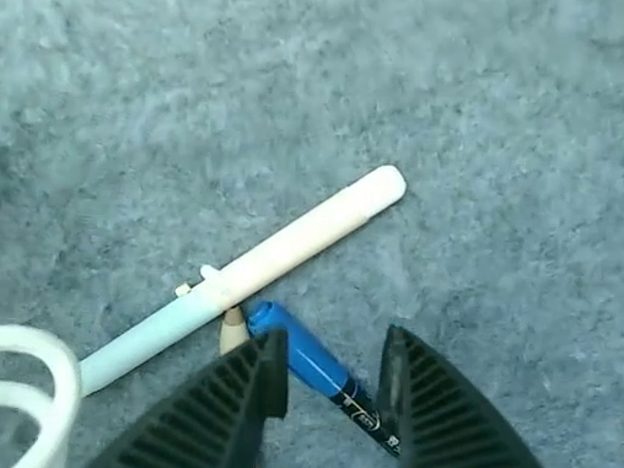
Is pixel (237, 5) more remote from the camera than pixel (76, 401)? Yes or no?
Yes.
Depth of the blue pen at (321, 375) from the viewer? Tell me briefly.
Estimated at 18.8 cm.
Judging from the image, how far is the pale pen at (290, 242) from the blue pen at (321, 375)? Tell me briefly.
Around 5.0 cm, point to point.
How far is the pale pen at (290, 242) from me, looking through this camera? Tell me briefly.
That's 17.1 cm.
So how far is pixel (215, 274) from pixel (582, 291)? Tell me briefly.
approx 12.1 cm
